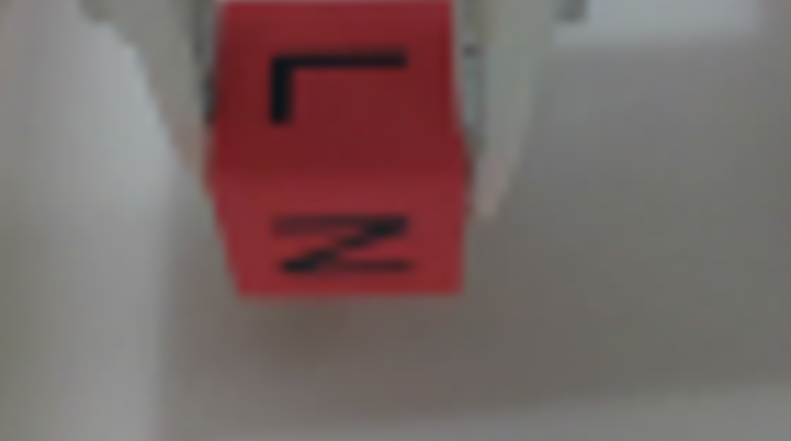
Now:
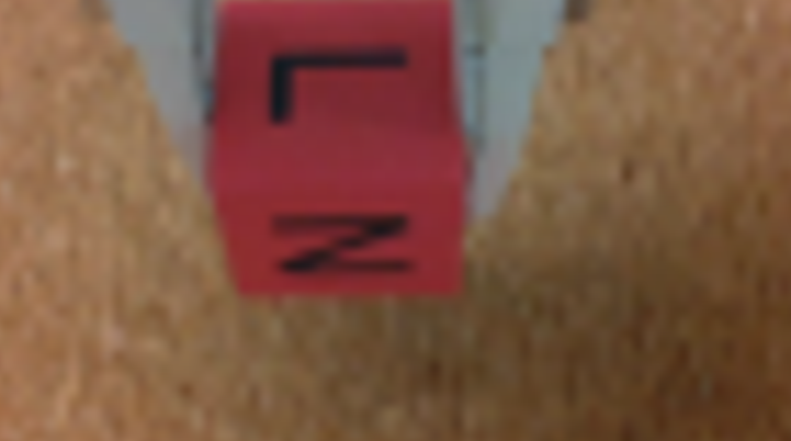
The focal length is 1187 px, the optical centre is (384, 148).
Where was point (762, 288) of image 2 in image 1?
out of view
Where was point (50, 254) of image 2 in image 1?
out of view
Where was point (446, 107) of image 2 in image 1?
moved
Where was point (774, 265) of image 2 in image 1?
out of view
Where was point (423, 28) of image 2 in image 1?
moved
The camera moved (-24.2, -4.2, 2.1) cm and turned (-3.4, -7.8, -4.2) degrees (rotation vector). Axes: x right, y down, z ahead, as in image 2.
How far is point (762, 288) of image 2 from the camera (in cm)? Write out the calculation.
In image 1: out of view, so can't triangulate
Estimated depth ≈ 23.9 cm
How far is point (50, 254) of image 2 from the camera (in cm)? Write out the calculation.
In image 1: out of view, so can't triangulate
Estimated depth ≈ 25.6 cm
